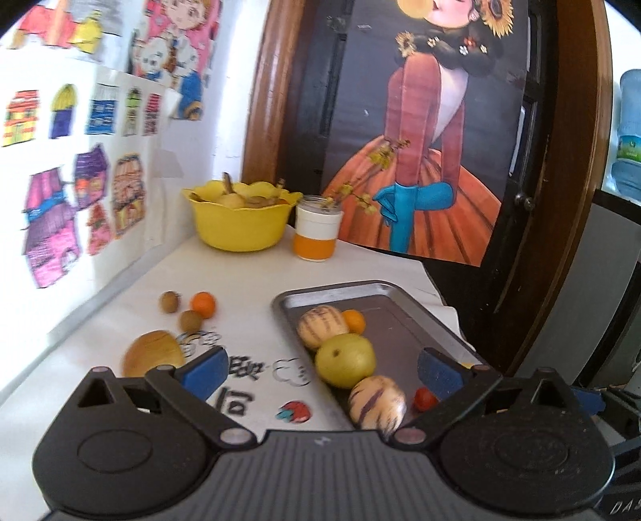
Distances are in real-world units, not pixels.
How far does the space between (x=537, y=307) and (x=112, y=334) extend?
3.380 feet

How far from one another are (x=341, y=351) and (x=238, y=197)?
1.050 feet

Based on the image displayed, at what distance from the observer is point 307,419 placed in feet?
0.785

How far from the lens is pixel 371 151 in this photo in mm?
781

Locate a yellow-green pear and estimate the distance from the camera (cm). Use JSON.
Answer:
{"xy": [344, 360], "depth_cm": 24.9}

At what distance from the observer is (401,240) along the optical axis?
902 mm

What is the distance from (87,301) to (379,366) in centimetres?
34.6

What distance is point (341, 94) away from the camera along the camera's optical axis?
0.708 meters

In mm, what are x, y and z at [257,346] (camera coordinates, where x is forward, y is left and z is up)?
(314, 71, -75)

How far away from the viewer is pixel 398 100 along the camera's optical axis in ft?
2.332

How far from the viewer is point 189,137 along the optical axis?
0.454 metres

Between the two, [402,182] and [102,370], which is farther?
[402,182]

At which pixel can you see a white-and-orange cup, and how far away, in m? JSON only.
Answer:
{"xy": [318, 235], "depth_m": 0.513}

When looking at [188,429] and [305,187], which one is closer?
[188,429]

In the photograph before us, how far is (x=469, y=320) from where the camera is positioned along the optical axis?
3.440ft

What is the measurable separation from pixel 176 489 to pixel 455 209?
0.961m

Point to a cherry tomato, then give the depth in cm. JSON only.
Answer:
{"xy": [424, 400], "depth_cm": 25.4}

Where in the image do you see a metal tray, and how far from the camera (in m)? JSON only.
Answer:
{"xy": [405, 316], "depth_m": 0.405}

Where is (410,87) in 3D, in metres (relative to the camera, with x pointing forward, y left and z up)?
(0.690, -0.249, 0.542)

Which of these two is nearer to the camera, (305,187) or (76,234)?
(76,234)

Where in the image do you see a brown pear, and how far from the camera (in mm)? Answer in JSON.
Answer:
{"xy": [154, 353], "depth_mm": 210}

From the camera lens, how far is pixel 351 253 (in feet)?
1.978
